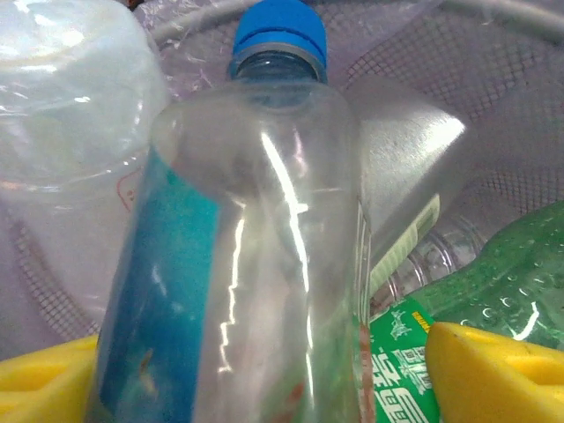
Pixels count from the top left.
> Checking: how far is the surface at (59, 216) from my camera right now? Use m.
I'd say 0.098 meters.
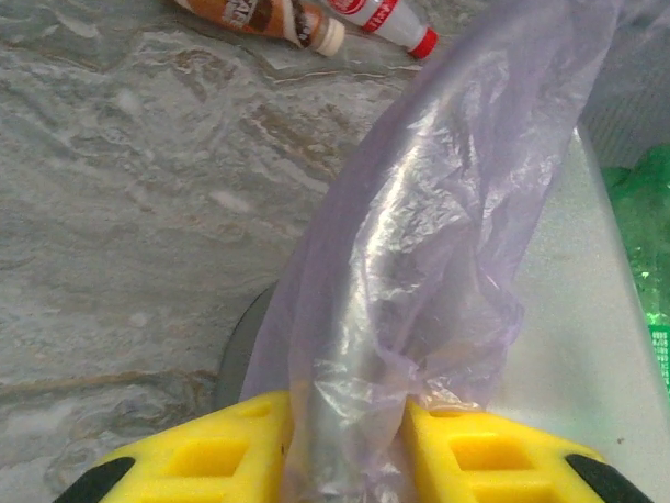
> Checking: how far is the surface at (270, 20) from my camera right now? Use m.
I'd say 0.367 meters.
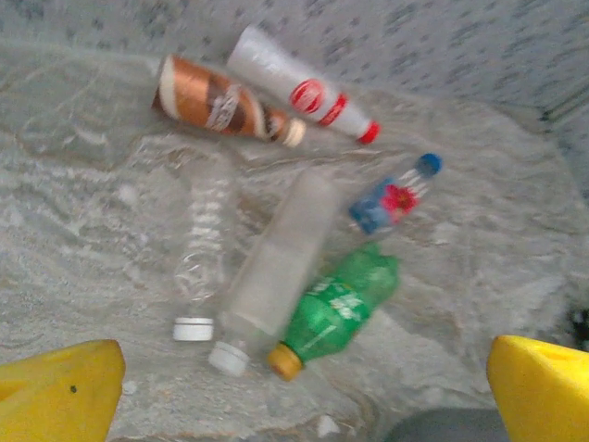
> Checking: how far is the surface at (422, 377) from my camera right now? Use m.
I'd say 0.395 meters.
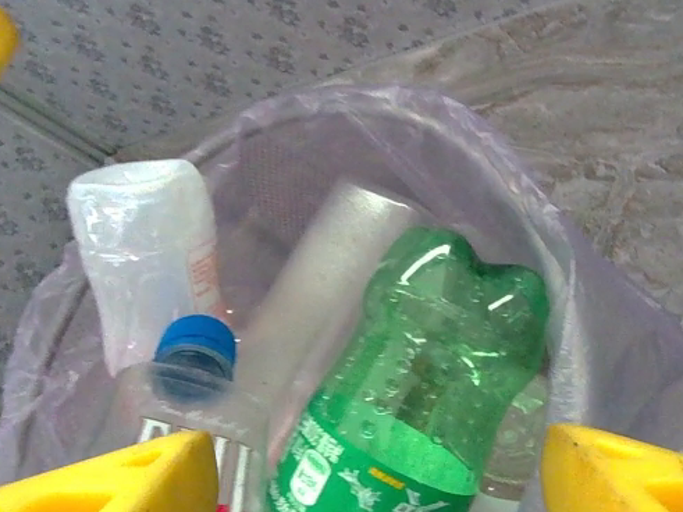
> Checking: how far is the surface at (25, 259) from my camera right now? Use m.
I'd say 0.865 meters.
